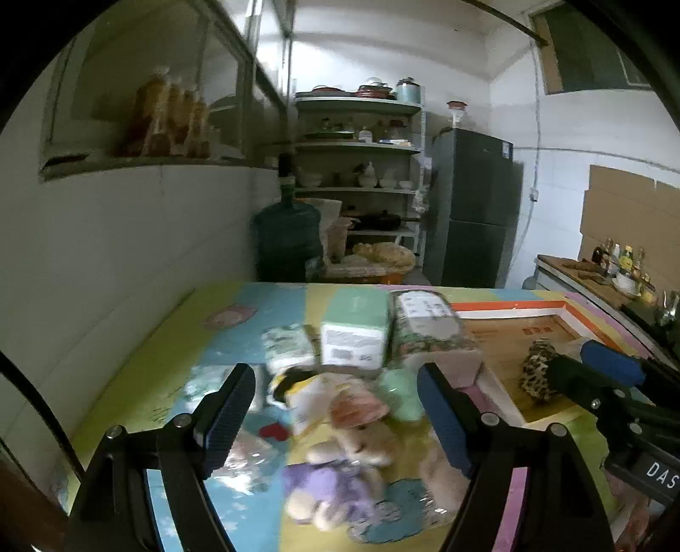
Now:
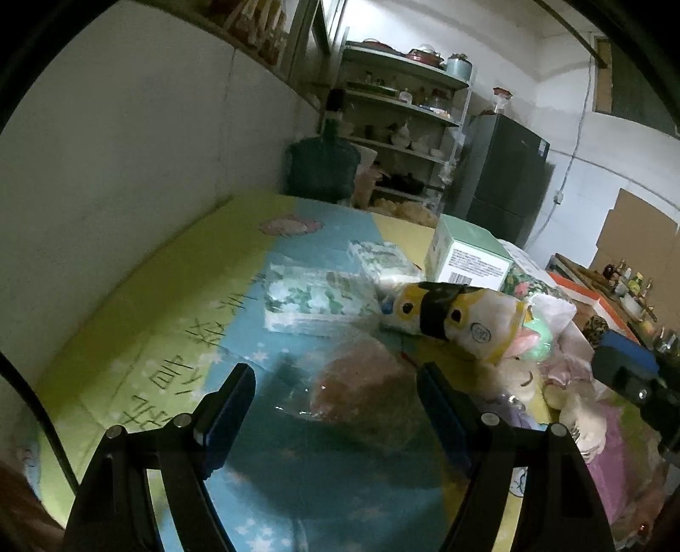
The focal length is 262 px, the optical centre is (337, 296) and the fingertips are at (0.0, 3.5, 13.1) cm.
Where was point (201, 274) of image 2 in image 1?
[159, 372]
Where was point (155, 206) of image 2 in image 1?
[124, 323]
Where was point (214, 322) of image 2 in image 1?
[164, 407]
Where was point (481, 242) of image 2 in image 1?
[357, 317]
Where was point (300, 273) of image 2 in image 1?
[206, 373]
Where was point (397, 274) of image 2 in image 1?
[286, 358]
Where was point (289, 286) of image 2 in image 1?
[196, 384]
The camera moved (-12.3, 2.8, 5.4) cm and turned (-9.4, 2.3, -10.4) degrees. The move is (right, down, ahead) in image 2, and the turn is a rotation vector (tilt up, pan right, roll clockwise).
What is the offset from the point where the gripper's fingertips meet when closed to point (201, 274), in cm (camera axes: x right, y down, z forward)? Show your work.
In image 1: (159, 372)
Lens distortion: too large to triangulate
Depth ≈ 20.4 cm
Right of the camera ≈ -11.8 cm
Down from the camera ≈ -1.8 cm
Offset = (right, down, depth) - fingertips = (-11.8, -1.8, 20.4) - (0.0, 3.5, 13.1) = (-11.8, -5.3, 7.3) cm
Between the fingers? no
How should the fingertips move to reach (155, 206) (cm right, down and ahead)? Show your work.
In image 1: (124, 323)
Lens distortion: too large to triangulate
Depth ≈ 20.8 cm
Right of the camera ≈ -18.7 cm
Down from the camera ≈ -9.2 cm
Offset = (right, down, depth) - fingertips = (-18.7, -9.2, 20.8) - (0.0, 3.5, 13.1) = (-18.7, -12.7, 7.7) cm
Between the fingers? no
